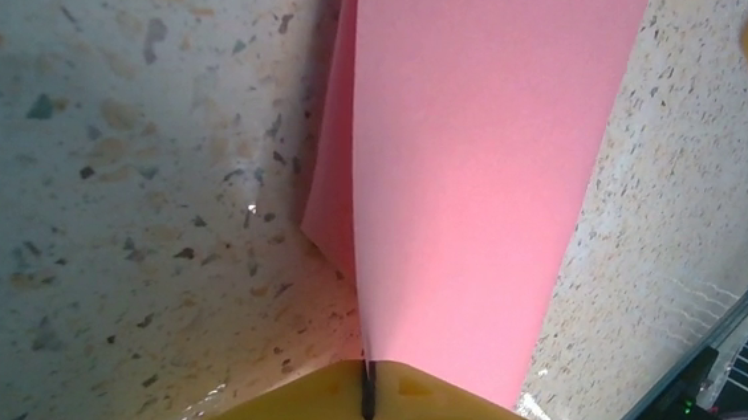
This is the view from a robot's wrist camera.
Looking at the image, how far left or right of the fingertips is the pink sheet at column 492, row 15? right 0.9 inches
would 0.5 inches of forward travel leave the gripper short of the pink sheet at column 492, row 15 yes
